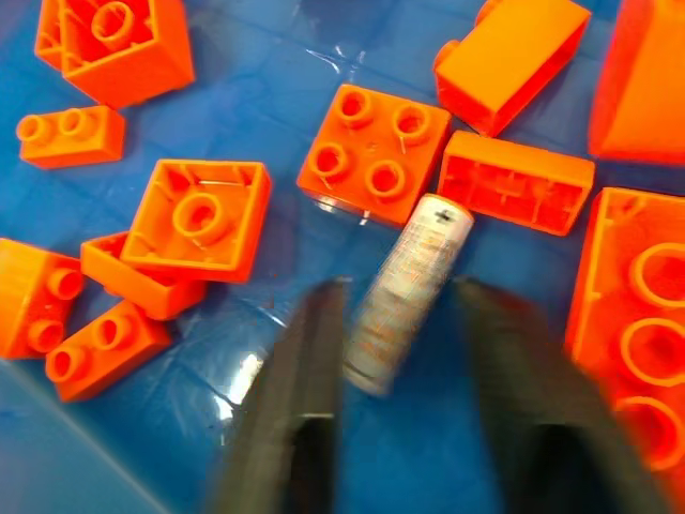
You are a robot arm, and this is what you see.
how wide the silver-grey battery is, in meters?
0.015 metres

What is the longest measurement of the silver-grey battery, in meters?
0.049 metres

